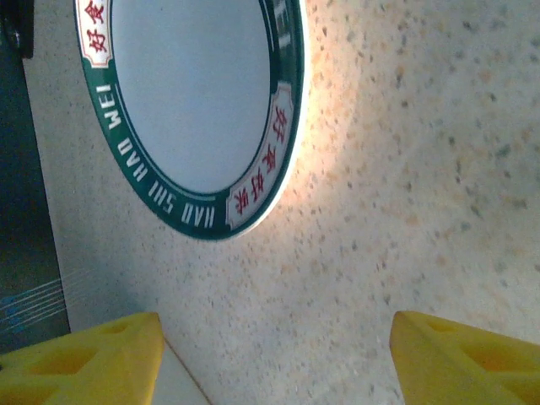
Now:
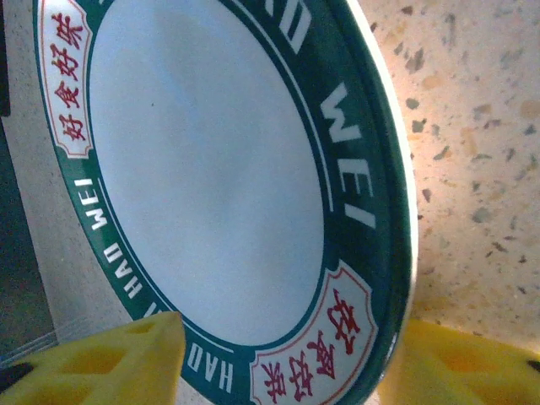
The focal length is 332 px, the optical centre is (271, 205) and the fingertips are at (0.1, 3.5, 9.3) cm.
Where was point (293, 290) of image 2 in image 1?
[254, 127]
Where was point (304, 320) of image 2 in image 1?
[260, 144]
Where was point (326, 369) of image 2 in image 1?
[271, 166]
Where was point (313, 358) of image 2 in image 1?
[265, 166]
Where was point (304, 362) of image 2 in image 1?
[260, 174]
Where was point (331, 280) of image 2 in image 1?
[274, 101]
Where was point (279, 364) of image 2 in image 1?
[245, 187]
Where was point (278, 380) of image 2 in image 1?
[244, 199]
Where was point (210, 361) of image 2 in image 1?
[198, 212]
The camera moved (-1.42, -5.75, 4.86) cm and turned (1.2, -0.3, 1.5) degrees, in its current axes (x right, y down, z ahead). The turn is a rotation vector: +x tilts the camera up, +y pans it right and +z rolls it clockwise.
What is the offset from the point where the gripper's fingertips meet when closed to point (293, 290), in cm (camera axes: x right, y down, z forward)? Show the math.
Match in image 1: (254, 127)
Lens distortion: small
Corrected for the turn = (254, 127) rotated by (-1.2, 0.3, -1.5) degrees = (254, 135)
Parallax in y = 135 - 290 = -155 px
Pixels from centre = 135 - 205 = -70 px
Depth = (focal length * move down - pixels from centre * move ahead) / parallax = (332 * (-5.75) - (-70) * 4.86) / (-155) = (-1909 - (-340.2)) / (-155) = -1568.8 / (-155) = 10.1 cm
Right of the camera = (x - centre x) * depth / focal length = (293 - 271) * 10.1 / 332 = 0.7 cm
Down from the camera = (y - centre y) * depth / focal length = (290 - 205) * 10.1 / 332 = 2.6 cm
Offset = (right, down, depth) - fingertips = (0.7, 2.6, 10.1) - (0.1, 3.5, 9.3) = (0.6, -0.9, 0.8) cm
Between the fingers? maybe
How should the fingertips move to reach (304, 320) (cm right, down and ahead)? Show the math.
Match in image 1: (260, 144)
Lens distortion: small
Corrected for the turn = (260, 144) rotated by (-1.2, 0.3, -1.5) degrees = (260, 151)
Parallax in y = 151 - 320 = -169 px
Pixels from centre = 151 - 205 = -54 px
Depth = (focal length * move down - pixels from centre * move ahead) / parallax = (332 * (-5.75) - (-54) * 4.86) / (-169) = (-1909 - (-262.44)) / (-169) = -1646.56 / (-169) = 9.7 cm
Right of the camera = (x - centre x) * depth / focal length = (304 - 271) * 9.7 / 332 = 1.0 cm
Down from the camera = (y - centre y) * depth / focal length = (320 - 205) * 9.7 / 332 = 3.4 cm
Offset = (right, down, depth) - fingertips = (1.0, 3.4, 9.7) - (0.1, 3.5, 9.3) = (0.9, -0.1, 0.4) cm
Between the fingers? yes
